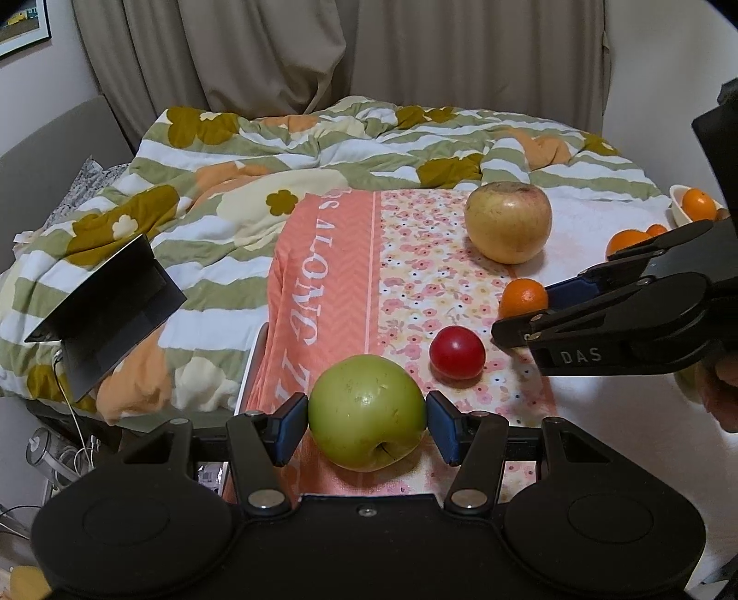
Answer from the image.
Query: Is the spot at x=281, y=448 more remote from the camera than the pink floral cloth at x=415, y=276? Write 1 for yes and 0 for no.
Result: 0
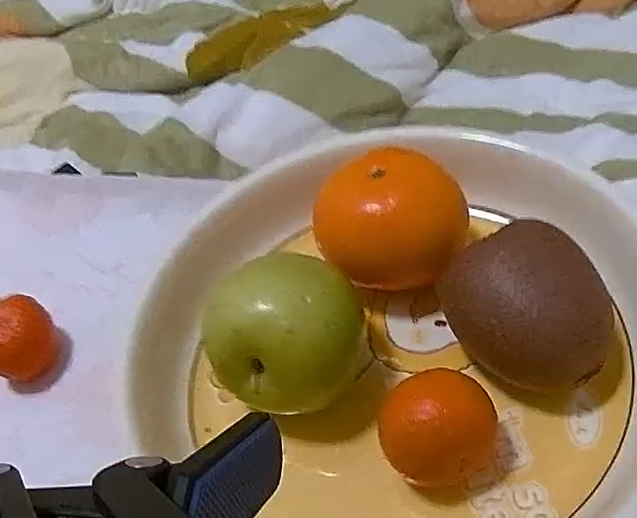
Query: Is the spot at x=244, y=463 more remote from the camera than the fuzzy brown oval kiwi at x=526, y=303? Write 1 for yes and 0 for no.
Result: 0
